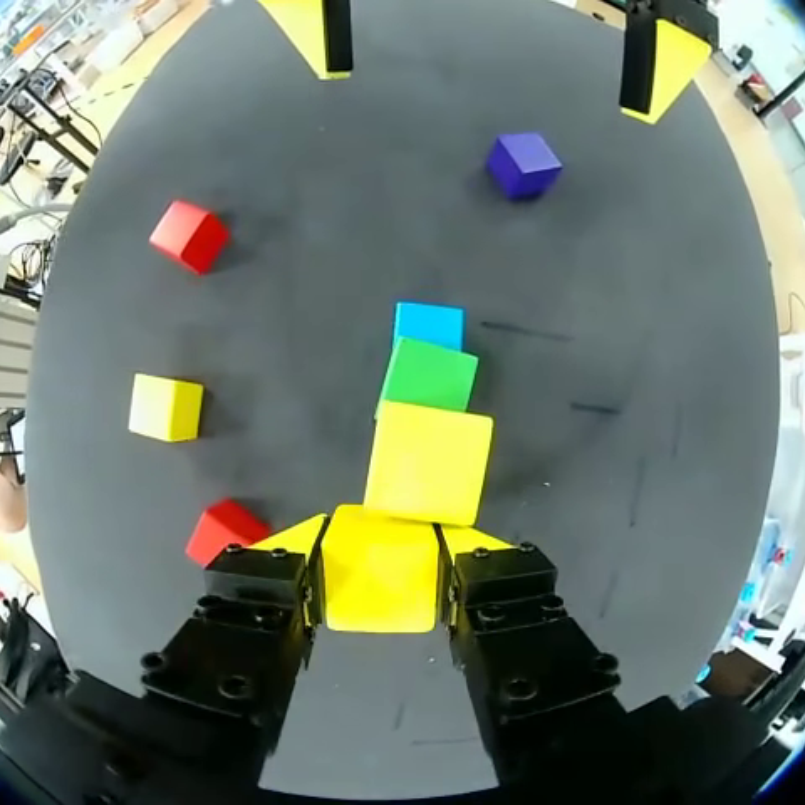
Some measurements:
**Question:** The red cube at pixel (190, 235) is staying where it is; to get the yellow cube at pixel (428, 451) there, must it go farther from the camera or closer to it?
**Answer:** farther

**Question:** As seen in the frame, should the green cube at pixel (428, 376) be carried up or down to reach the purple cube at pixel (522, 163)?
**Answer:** up

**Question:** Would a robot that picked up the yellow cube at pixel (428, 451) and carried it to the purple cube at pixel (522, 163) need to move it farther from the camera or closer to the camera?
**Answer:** farther

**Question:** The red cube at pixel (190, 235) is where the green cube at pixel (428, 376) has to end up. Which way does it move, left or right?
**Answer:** left

